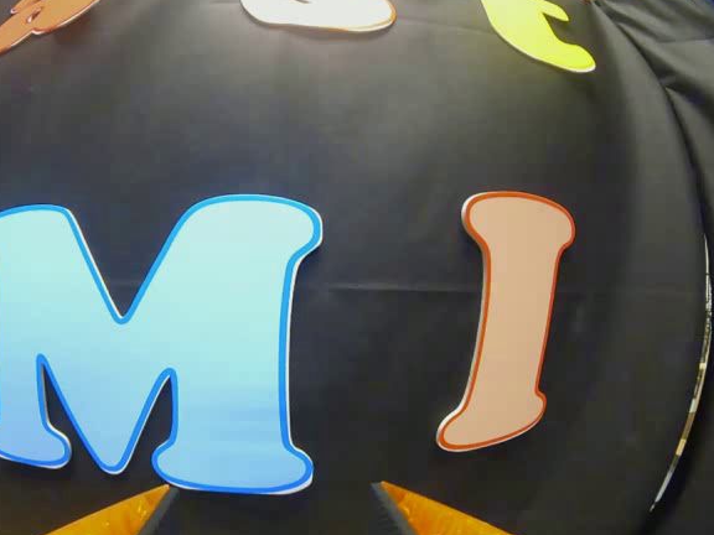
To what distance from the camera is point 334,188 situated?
33.4 centimetres

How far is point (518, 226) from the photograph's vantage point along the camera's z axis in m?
0.369

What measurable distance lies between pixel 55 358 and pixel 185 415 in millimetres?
133

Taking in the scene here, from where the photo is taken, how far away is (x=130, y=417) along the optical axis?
0.267 metres

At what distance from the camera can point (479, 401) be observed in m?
0.351

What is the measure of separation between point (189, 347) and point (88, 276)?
0.370 ft

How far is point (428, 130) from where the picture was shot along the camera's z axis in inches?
14.29

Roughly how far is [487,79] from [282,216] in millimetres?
307

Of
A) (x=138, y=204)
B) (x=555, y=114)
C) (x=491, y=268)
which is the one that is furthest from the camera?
(x=555, y=114)

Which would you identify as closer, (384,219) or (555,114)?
(384,219)

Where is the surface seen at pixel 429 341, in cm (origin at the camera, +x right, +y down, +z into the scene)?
(6.6, 7.1, 34.1)

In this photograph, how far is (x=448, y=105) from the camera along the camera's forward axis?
37.4cm

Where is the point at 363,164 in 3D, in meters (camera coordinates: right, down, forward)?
(0.009, -0.104, 0.344)

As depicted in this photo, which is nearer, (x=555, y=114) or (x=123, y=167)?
(x=123, y=167)

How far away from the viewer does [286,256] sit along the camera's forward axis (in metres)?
0.314

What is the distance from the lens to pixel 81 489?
25.8cm

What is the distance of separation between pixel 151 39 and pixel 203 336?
0.370 meters

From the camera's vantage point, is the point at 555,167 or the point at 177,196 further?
the point at 555,167

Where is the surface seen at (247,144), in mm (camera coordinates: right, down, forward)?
(-90, -126, 325)

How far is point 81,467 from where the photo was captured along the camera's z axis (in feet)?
0.852

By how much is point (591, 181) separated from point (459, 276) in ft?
0.801

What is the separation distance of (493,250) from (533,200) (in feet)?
0.276

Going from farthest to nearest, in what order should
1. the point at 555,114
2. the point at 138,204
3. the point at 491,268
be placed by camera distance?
the point at 555,114 > the point at 491,268 > the point at 138,204
